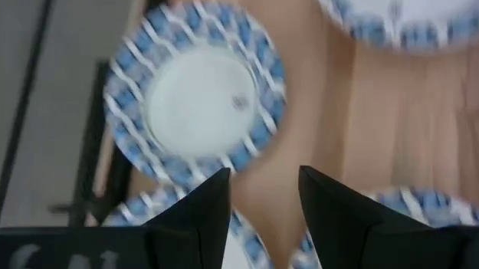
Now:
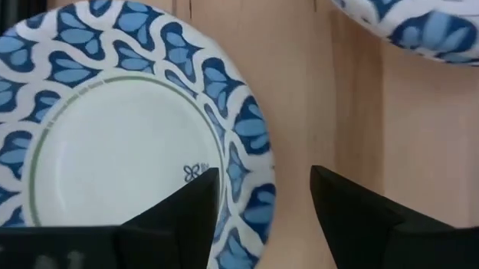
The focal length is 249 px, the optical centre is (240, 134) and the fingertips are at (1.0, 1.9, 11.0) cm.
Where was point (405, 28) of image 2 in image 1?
[355, 29]
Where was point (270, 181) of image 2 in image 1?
[283, 97]
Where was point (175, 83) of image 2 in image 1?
[237, 54]
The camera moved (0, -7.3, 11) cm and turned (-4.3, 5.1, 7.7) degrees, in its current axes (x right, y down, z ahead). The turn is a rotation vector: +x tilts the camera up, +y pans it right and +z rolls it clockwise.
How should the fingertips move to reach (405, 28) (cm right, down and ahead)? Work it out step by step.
In image 1: (355, 29)
Lens distortion: small
With the camera's turn undone = (355, 29) rotated by (4.3, -5.1, -7.7) degrees = (317, -3)
Parallax in x = 317 - 405 = -88 px
Pixels from centre = 317 - 240 = 77 px
Depth = (focal length * move right - pixels from centre * move ahead) / parallax = (249 * 0 - 77 * 11) / (-88) = (0 - 847) / (-88) = -847 / (-88) = 9.6 cm
Right of the camera ≈ 6.5 cm
Down from the camera ≈ -4.2 cm
From the fingertips = (right, down, depth) - fingertips = (6.5, -4.2, 9.6) - (1.0, 1.9, 11.0) = (5.5, -6.1, -1.4) cm
Between the fingers? no
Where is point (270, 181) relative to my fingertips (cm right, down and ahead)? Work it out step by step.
In image 1: (283, 97)
Lens distortion: small
With the camera's turn undone = (283, 97) rotated by (4.3, -5.1, -7.7) degrees = (254, 74)
Parallax in y = 74 - 181 = -107 px
Pixels from centre = 74 - 134 = -60 px
Depth = (focal length * move down - pixels from centre * move ahead) / parallax = (249 * (-7.3) - (-60) * 11) / (-107) = (-1817.7 - (-660)) / (-107) = -1157.7 / (-107) = 10.8 cm
Right of the camera = (x - centre x) * depth / focal length = (270 - 240) * 10.8 / 249 = 1.3 cm
Down from the camera = (y - centre y) * depth / focal length = (181 - 134) * 10.8 / 249 = 2.0 cm
From the fingertips = (right, down, depth) - fingertips = (1.3, 2.0, 10.8) - (1.0, 1.9, 11.0) = (0.3, 0.1, -0.2) cm
Between the fingers? yes
